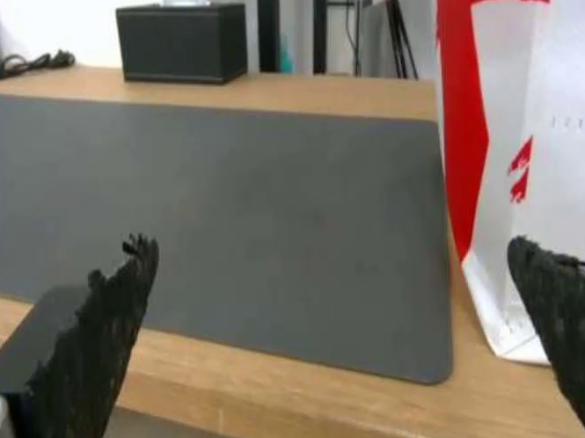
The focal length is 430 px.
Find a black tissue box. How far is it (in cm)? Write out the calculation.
Location: (174, 44)
Edges: (121, 44), (246, 43)
Size in the image = √((246 − 121)² + (44 − 43)²) = 125 px
Physical size ≈ 22.7 cm
Distance from the camera = focal length × physical size / size in the image = 430 × 22.7 / 125 = 78.1 cm
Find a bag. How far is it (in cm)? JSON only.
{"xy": [579, 46], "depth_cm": 19.1}
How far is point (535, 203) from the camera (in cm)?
21.4
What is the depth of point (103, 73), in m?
0.870
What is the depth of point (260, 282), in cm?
30.3
